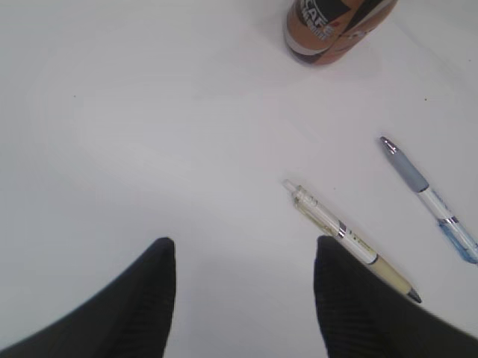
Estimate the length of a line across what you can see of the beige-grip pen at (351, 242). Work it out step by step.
Physical span ≈ 14.9 cm
Opposite edges: (283, 183), (419, 302)
Span in the image = √((419 - 283)² + (302 - 183)²) = 181 px
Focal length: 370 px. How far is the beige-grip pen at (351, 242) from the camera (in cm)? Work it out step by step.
Distance = focal length · physical span / span in the image = 370 · 14.9 / 181 = 30.5 cm
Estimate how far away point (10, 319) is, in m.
0.26
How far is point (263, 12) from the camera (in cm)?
30.9
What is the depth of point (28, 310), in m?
0.26
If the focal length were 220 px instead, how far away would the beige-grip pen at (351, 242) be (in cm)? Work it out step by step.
Distance = focal length · physical span / span in the image = 220 · 14.9 / 181 = 18.1 cm
